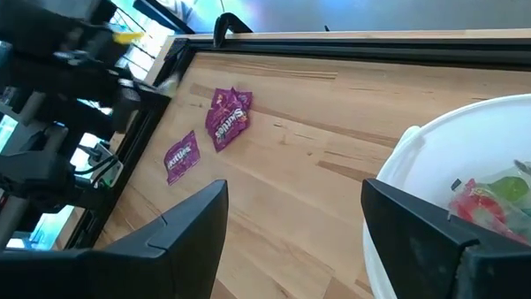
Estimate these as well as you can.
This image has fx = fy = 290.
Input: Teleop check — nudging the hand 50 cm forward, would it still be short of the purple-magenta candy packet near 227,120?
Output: nope
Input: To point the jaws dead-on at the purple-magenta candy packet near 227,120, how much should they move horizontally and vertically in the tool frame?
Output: 8.3 cm to the left and 7.2 cm down
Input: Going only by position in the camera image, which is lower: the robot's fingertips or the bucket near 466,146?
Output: the robot's fingertips
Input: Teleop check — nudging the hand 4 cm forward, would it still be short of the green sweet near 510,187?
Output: yep
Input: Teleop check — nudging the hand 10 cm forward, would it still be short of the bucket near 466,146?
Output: nope
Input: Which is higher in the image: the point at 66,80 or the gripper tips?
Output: the point at 66,80
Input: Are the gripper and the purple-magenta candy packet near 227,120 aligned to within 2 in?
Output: nope
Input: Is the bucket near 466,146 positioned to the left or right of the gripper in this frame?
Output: right
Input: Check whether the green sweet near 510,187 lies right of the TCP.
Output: yep
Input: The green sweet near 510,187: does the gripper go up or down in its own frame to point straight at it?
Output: down
